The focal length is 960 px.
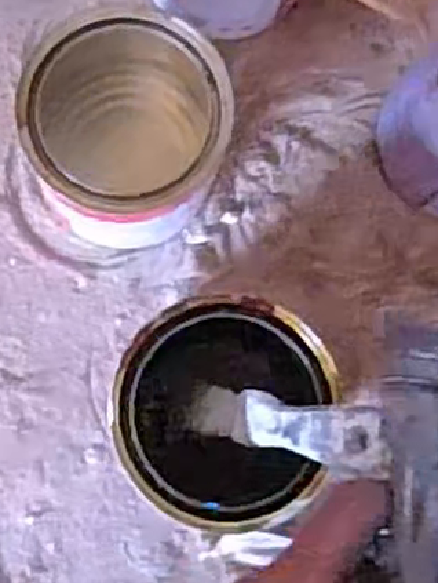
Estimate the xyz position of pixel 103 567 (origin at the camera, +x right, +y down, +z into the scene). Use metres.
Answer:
(-0.068, 0.159, 0.581)

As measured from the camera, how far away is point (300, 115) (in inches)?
24.11

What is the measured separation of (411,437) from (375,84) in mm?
335

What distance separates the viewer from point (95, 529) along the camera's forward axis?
58.2 cm

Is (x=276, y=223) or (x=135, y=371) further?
(x=276, y=223)

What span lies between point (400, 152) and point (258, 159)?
8.7 centimetres

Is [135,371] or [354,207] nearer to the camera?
[135,371]

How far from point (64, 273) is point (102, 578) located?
0.591ft

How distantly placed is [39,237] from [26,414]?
0.354 ft

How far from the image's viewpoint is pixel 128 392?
0.472 meters

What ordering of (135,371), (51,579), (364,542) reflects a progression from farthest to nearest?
1. (51,579)
2. (135,371)
3. (364,542)

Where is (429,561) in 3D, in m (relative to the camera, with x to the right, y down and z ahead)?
(0.065, 0.084, 0.323)

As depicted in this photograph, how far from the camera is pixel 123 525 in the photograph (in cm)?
58.3

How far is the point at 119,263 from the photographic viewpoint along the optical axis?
60.3 cm

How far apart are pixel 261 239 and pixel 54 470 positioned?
0.188 m

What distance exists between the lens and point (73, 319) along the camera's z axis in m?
0.597

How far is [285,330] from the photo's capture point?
0.479 m

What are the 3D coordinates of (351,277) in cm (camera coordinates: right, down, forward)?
(8.1, -1.0, 60.5)

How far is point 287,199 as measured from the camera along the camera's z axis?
606mm

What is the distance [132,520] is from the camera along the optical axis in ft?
1.914

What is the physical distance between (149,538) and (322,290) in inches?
7.09

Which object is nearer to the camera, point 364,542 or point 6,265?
point 364,542

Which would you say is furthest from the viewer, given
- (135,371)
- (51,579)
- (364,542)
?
(51,579)
